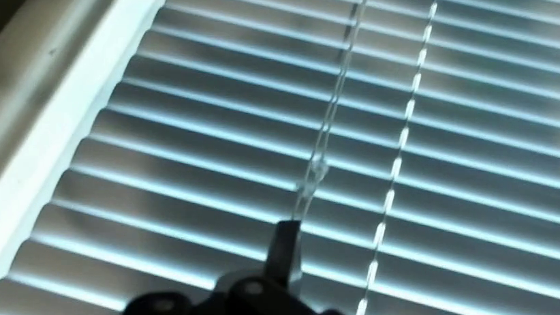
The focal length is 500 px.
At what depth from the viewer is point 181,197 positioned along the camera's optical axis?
0.305 meters

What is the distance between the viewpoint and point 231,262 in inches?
11.13

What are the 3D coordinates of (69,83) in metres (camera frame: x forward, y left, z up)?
(0.318, 0.124, 0.043)

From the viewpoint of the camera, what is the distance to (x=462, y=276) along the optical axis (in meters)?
0.271

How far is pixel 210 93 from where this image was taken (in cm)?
34.2

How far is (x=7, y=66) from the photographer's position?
316 mm

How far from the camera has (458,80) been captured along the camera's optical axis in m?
0.337

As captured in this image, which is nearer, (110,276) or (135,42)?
(110,276)

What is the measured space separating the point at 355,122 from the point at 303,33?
0.083 metres

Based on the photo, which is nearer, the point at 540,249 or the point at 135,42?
the point at 540,249

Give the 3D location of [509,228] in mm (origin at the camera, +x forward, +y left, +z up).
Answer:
(284, -137, -42)

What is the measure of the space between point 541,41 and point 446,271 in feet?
0.617

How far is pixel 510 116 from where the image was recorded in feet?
1.045

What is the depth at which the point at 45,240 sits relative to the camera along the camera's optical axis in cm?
29.7

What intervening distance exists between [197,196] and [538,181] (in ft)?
0.690

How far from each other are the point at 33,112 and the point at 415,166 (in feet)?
0.749

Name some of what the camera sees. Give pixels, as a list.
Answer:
- thin ladder cord (402, 139)

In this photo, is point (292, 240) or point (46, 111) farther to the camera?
point (46, 111)
